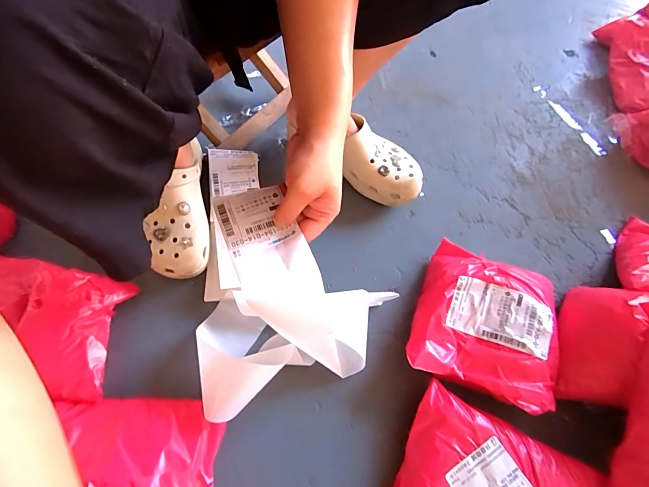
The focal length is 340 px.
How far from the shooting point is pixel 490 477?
0.375 meters

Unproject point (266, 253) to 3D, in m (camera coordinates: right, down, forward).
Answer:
(-0.059, 0.011, 0.346)

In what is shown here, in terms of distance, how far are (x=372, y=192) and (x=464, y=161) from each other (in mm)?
220

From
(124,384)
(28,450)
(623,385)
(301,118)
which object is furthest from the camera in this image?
(124,384)

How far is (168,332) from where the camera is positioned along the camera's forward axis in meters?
0.488

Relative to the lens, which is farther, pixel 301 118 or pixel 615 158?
pixel 615 158

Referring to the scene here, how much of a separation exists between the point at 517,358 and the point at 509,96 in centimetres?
60.2

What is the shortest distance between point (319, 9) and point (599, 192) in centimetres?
63.0

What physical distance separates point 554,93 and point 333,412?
2.674 ft

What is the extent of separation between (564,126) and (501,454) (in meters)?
0.662

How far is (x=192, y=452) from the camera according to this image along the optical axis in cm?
38.5

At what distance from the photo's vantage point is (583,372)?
0.427 meters

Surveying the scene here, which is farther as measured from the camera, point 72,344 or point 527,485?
point 72,344

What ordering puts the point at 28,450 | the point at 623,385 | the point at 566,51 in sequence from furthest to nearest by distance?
1. the point at 566,51
2. the point at 623,385
3. the point at 28,450

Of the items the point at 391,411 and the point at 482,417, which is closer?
the point at 482,417

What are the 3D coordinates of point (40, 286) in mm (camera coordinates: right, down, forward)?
(-363, 55, 437)

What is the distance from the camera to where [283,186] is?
0.389 m

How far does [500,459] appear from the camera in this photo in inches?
15.01

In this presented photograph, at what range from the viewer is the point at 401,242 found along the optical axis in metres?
0.571

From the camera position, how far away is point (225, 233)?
356mm

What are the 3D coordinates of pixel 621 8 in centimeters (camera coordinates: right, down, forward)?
(81.3, -64.2, 93.6)

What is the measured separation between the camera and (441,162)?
2.165 feet

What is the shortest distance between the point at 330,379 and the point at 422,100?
59.4 cm
